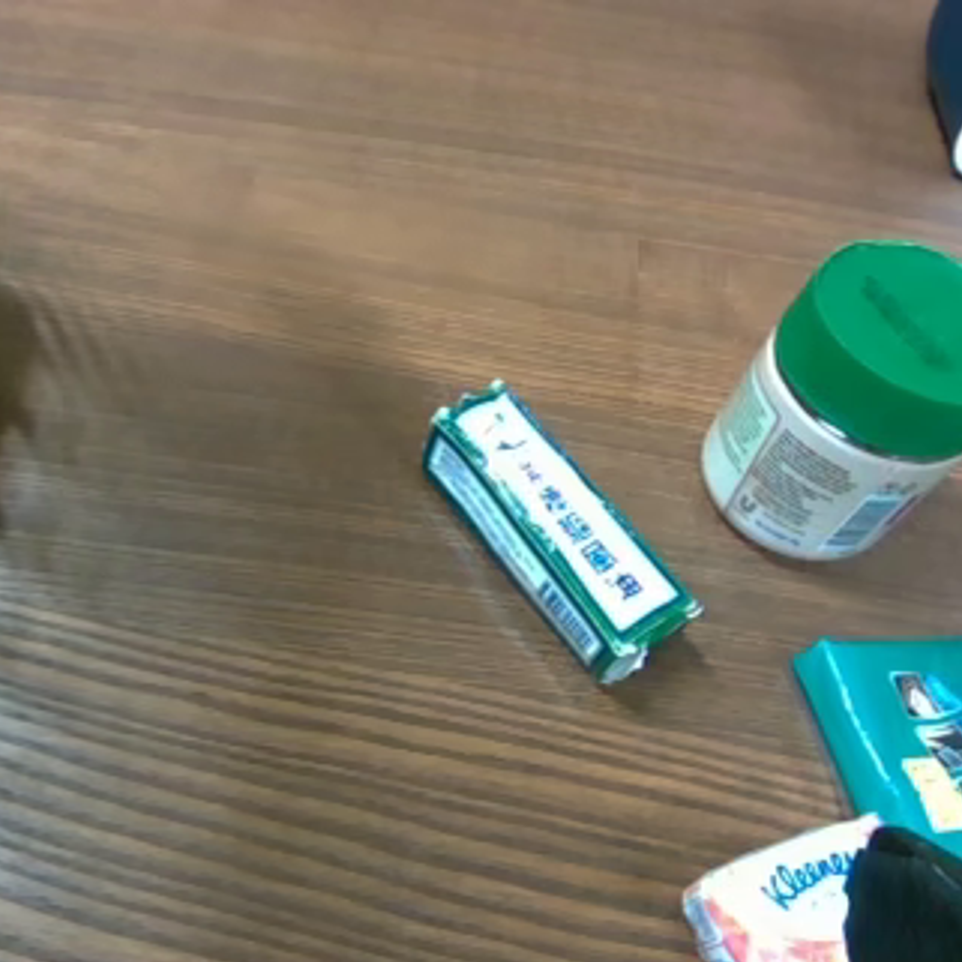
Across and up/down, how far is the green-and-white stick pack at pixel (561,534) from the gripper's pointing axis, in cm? 6.2 centimetres right, 5.3 centimetres down.
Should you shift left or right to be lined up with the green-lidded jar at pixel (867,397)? Right.
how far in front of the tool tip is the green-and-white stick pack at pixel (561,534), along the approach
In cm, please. About 18.9 centimetres.
